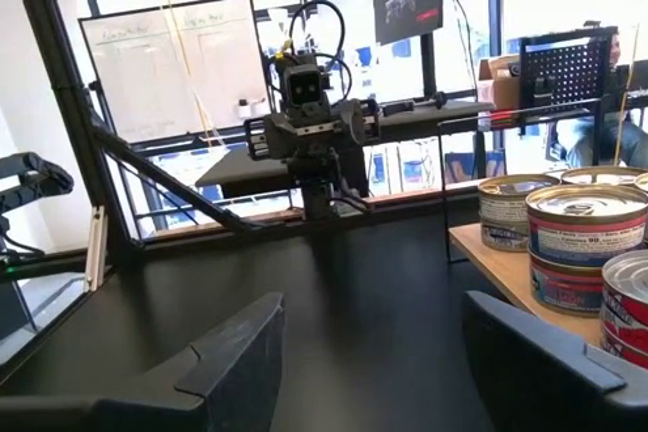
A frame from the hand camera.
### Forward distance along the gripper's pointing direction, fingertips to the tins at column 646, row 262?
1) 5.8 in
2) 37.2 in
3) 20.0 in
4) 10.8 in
1

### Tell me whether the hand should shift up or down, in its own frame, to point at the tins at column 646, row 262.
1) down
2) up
1

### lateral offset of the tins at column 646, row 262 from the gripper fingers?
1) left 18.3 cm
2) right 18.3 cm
2

